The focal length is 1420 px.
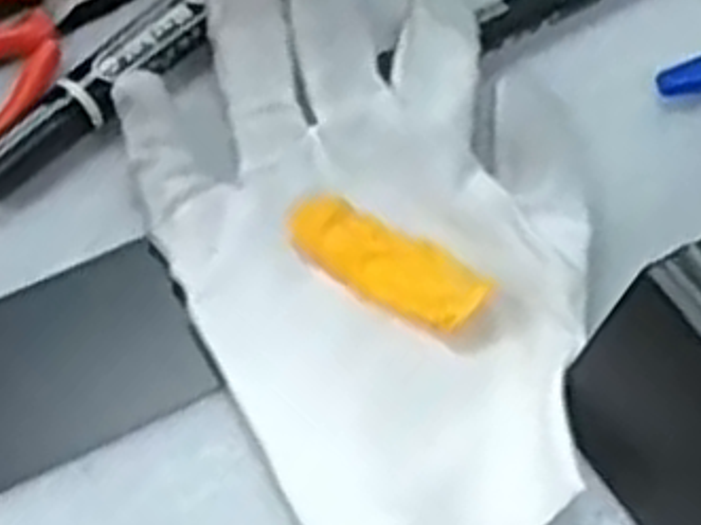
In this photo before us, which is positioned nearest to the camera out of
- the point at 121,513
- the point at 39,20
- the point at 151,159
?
the point at 121,513

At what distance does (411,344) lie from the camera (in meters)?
0.366

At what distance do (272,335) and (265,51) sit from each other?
0.287ft

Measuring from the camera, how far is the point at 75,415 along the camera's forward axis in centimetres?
36.1

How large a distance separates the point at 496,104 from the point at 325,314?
0.084 m

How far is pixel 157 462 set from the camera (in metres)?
0.357

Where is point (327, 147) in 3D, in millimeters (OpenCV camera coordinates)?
(-6, -32, 397)

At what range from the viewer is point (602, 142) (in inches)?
16.07

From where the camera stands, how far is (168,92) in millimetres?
408

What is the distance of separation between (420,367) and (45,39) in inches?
6.08

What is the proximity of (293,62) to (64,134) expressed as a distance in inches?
2.65

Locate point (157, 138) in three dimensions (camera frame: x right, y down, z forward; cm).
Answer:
(-5.2, -3.4, 39.0)

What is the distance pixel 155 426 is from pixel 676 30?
197 mm

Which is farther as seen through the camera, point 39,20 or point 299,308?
point 39,20

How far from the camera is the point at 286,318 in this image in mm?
370

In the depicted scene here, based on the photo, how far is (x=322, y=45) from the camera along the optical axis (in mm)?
407

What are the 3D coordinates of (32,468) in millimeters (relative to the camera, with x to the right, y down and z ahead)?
(-80, 52, 355)

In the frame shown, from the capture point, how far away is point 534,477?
0.350 meters

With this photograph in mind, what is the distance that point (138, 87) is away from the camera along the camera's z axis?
1.313ft

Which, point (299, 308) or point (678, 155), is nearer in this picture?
point (299, 308)

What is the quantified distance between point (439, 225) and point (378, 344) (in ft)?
0.123

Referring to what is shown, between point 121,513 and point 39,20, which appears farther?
point 39,20

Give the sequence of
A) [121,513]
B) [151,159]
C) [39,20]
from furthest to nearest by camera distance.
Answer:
[39,20]
[151,159]
[121,513]
